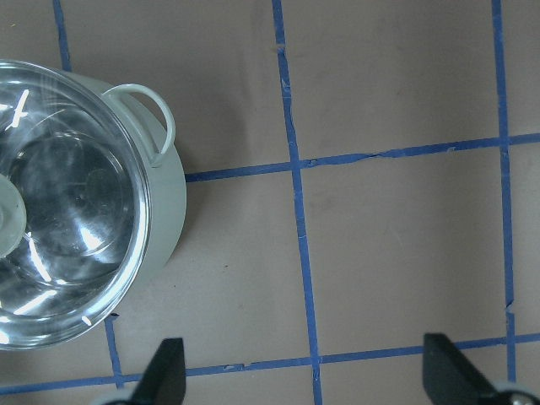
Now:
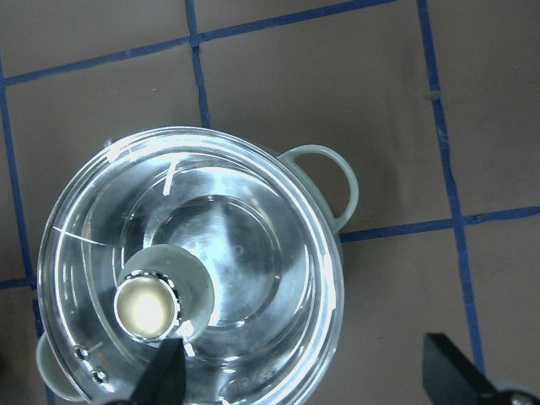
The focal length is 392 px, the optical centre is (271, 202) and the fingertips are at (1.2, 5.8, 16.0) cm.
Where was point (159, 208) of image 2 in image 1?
[10, 141]
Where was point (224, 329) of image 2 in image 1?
[71, 256]
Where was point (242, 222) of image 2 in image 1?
[92, 159]
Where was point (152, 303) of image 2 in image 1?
out of view
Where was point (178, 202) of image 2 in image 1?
[28, 136]
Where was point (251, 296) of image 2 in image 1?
[99, 229]
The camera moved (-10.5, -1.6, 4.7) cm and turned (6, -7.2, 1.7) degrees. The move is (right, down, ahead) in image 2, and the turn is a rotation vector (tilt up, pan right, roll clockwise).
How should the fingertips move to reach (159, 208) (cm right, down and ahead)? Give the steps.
Match in image 1: (10, 141)
Lens distortion: small
With the camera's turn undone = (10, 141) rotated by (-6, 7.2, -1.7) degrees = (77, 192)
Parallax in x = 77 − 159 = -82 px
Pixels from centre = 77 − 271 = -194 px
Depth = (focal length × move right − pixels from centre × move ahead) / parallax = (392 × (-10.5) − (-194) × 4.7) / (-82) = (-4116 − (-911.8)) / (-82) = -3204.2 / (-82) = 39.1 cm
Right of the camera = (x − centre x) × depth / focal length = (159 − 271) × 39.1 / 392 = -11.2 cm
Down from the camera = (y − centre y) × depth / focal length = (208 − 202) × 39.1 / 392 = 0.6 cm
From the fingertips = (right, down, depth) − fingertips = (-11.2, 0.6, 39.1) − (1.2, 5.8, 16.0) = (-12.4, -5.2, 23.1) cm
Between the fingers? no
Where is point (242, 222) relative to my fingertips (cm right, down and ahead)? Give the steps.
Match in image 1: (92, 159)
Lens distortion: small
With the camera's turn undone = (92, 159) rotated by (-6, 7.2, -1.7) degrees = (149, 206)
Parallax in x = 149 − 242 = -93 px
Pixels from centre = 149 − 271 = -122 px
Depth = (focal length × move right − pixels from centre × move ahead) / parallax = (392 × (-10.5) − (-122) × 4.7) / (-93) = (-4116 − (-573.4)) / (-93) = -3542.6 / (-93) = 38.1 cm
Right of the camera = (x − centre x) × depth / focal length = (242 − 271) × 38.1 / 392 = -2.8 cm
Down from the camera = (y − centre y) × depth / focal length = (222 − 202) × 38.1 / 392 = 1.9 cm
From the fingertips = (right, down, depth) − fingertips = (-2.8, 1.9, 38.1) − (1.2, 5.8, 16.0) = (-4.0, -3.9, 22.1) cm
Between the fingers? no
